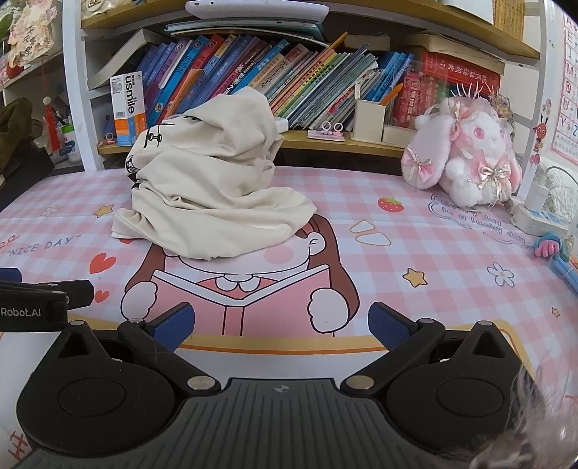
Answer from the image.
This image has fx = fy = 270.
How far off is the pink plush rabbit at (466, 155) from whoever took this picture in inches? Roughly is fine.

12 inches

Along the viewing direction, how far away is point (62, 298) in inches? Roughly is fine.

4 inches

Judging from the image, how far is point (62, 298) from the pink plush rabbit at (466, 155) in inches? Roughly is fine.

19 inches

Is point (69, 155) nearer to the camera than point (458, 323), or the other way round?

Point (458, 323)

Which is farther out, point (311, 118) or point (413, 179)?

Point (311, 118)

